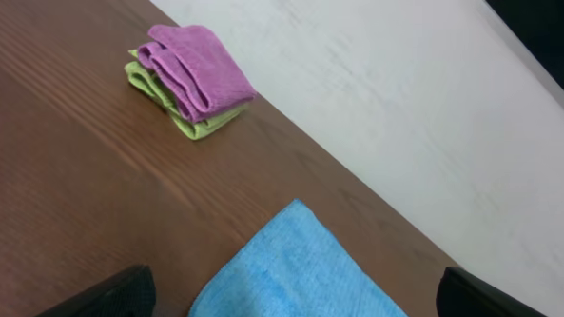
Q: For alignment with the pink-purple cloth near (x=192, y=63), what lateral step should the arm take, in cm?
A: Left 11.2 centimeters.
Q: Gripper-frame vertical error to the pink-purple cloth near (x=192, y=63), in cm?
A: Up 3.0 centimeters.
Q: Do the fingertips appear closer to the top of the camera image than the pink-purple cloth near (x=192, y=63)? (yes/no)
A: No.
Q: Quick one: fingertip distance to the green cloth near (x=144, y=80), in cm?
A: Around 34.4 centimeters.
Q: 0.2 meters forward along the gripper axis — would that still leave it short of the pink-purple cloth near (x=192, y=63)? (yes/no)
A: Yes.
